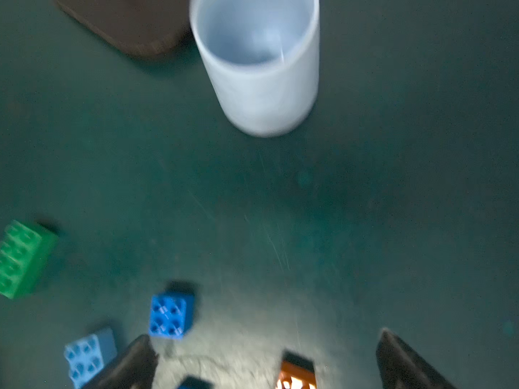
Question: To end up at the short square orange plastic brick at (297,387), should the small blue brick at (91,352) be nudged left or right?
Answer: right

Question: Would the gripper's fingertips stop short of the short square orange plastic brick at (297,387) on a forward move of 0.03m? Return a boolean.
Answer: true

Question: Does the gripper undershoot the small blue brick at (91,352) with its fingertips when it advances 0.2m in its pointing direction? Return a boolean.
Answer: false

